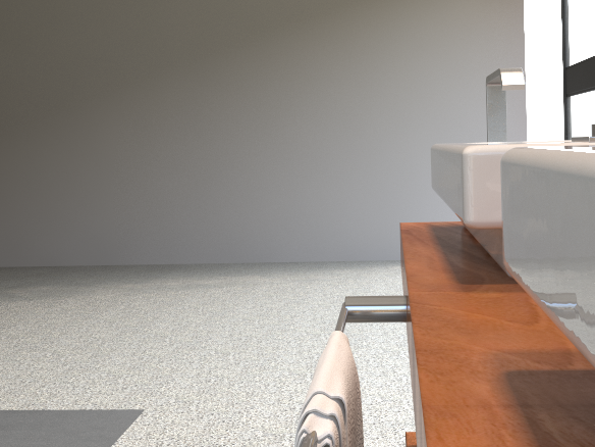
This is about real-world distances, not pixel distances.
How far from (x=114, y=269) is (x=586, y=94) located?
12.1ft

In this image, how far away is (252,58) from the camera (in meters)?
6.57

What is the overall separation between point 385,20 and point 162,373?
3737 millimetres

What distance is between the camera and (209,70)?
6612 millimetres

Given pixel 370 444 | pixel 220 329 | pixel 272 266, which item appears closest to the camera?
pixel 370 444

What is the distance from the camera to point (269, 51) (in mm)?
6557

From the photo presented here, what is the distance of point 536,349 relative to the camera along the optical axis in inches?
26.3

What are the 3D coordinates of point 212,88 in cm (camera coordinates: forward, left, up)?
(662, 63, 100)

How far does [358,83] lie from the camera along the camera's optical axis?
6.51m

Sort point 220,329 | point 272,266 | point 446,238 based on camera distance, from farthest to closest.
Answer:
1. point 272,266
2. point 220,329
3. point 446,238

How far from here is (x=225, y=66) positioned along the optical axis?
260 inches

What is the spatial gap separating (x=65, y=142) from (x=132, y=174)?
564 mm

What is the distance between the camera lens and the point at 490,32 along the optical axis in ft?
20.9

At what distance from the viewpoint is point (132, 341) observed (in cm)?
412

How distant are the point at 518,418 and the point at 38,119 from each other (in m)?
6.66

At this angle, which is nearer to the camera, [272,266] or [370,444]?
[370,444]

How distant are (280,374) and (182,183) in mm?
3453

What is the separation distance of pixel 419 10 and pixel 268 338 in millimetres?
3253

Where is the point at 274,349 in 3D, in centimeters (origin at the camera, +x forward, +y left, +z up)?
(387, 10, -53)

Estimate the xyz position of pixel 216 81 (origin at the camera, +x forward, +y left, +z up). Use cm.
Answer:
(661, 60, 105)

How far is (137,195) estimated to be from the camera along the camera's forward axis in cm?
675

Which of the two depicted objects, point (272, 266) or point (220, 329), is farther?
point (272, 266)

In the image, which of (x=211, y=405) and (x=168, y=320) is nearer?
(x=211, y=405)
